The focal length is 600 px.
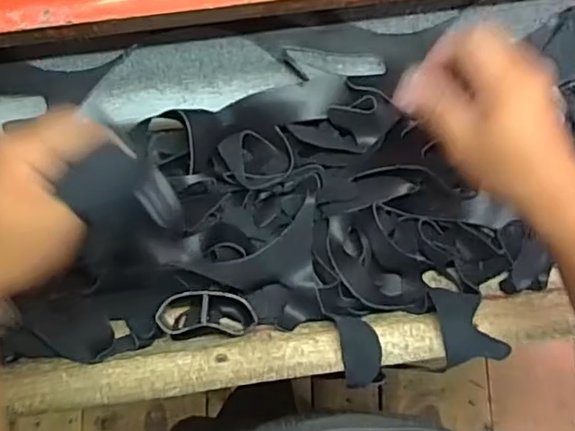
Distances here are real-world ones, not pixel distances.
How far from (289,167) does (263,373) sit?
0.573 feet

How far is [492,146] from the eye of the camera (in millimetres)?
373

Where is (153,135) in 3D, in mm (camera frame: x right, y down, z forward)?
(-122, -73, 539)

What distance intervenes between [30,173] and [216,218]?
21.9cm

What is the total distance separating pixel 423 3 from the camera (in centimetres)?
54.7

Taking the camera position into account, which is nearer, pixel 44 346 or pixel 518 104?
pixel 518 104

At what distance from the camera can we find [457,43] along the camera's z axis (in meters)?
0.374

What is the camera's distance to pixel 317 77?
0.522m

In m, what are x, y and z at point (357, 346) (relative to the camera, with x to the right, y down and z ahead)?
(0.055, 0.103, 0.468)

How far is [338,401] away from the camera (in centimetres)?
134.5

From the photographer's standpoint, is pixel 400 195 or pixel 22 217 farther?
pixel 400 195

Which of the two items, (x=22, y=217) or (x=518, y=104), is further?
(x=518, y=104)

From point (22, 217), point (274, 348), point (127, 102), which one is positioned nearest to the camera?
point (22, 217)

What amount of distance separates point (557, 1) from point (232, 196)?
13.58 inches

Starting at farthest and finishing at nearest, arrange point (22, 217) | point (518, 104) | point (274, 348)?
point (274, 348) → point (518, 104) → point (22, 217)

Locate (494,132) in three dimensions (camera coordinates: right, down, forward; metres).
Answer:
(0.128, -0.051, 0.371)

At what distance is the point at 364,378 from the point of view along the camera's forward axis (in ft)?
1.521

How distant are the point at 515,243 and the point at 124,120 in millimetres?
350

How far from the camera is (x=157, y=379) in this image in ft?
1.493

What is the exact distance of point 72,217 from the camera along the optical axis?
1.029ft

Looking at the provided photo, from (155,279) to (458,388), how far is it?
1.069 meters

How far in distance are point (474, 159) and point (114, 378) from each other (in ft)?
1.006

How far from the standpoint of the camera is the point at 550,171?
373mm
